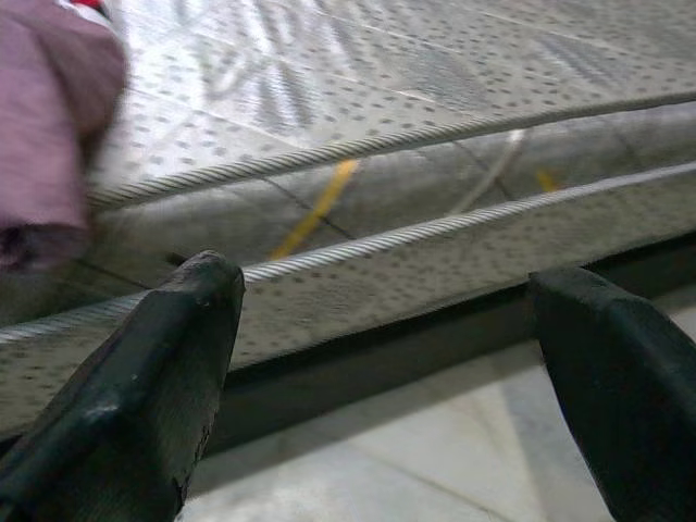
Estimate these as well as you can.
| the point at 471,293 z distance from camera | 48.7 centimeters |
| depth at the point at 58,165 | 21.5 centimeters |
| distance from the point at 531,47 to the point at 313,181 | 29.2 centimeters |
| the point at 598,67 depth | 42.4 centimeters |
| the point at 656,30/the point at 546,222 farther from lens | The point at 656,30 |
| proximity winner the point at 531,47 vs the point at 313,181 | The point at 313,181 |
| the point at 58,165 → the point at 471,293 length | 39.8 centimeters |
